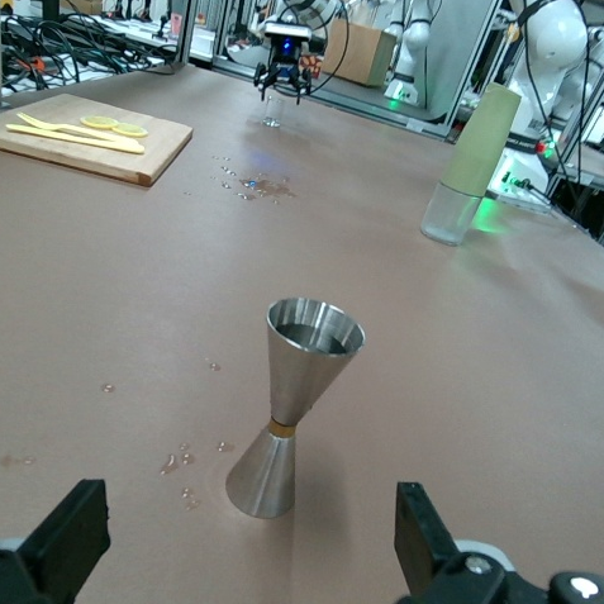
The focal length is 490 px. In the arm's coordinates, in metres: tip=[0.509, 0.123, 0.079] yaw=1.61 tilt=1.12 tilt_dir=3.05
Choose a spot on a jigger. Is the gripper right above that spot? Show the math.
Jigger: pixel (314, 338)
Spot straight below the gripper: below the picture
Error right in the picture ~ 0.028 m
Error up in the picture ~ 0.095 m
Picture right, in the arm's axes = (cos(yaw), sin(yaw)) = (cos(1.61), sin(1.61)) = (-0.039, 0.999)
Picture up, in the arm's axes = (-sin(yaw), cos(yaw)) = (-0.999, -0.039)
Move = error right * picture right + error up * picture up = 0.028 * (-0.039, 0.999) + 0.095 * (-0.999, -0.039) = (-0.096, 0.024) m
New position = tip + move = (0.509, 0.123) + (-0.096, 0.024) = (0.413, 0.147) m
Length of the move = sqrt((-0.096)**2 + 0.024**2) = 0.099 m
Lined up (within 0.02 m)? 0.099 >= 0.02, so no
